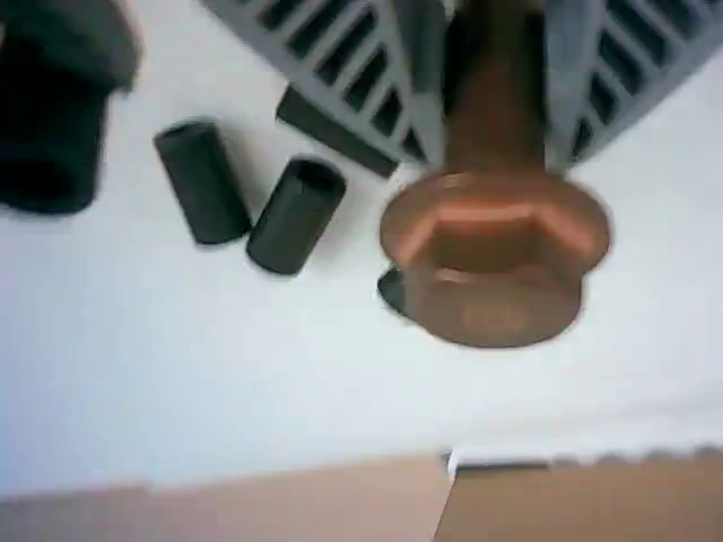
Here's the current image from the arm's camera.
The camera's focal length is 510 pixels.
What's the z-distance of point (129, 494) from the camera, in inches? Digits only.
8.8
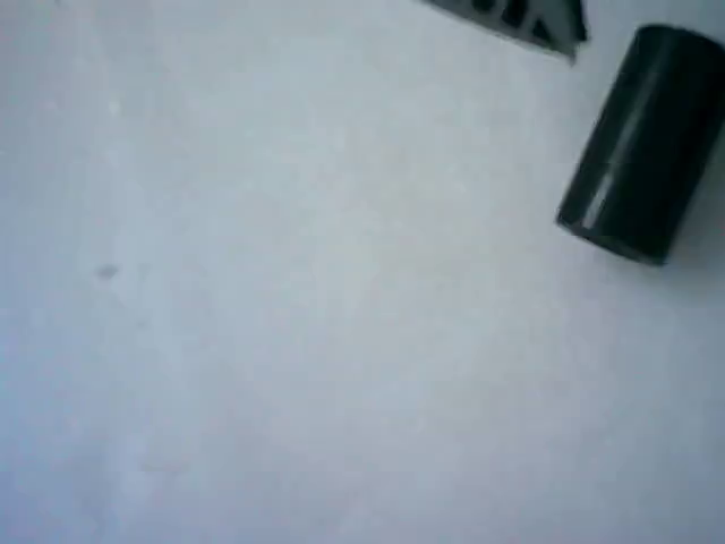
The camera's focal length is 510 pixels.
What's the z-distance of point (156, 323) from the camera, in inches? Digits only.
9.5
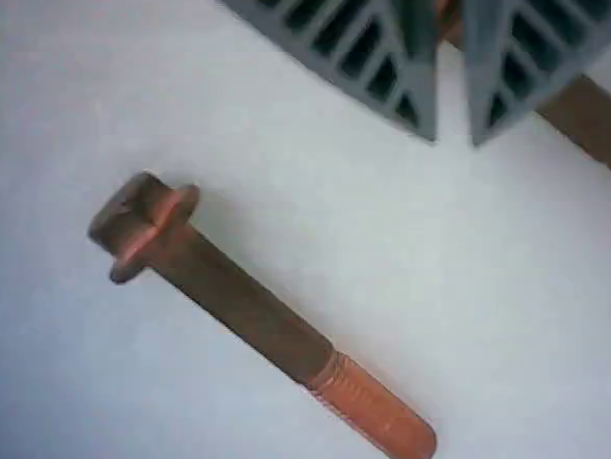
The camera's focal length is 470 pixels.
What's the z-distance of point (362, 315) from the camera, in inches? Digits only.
6.8
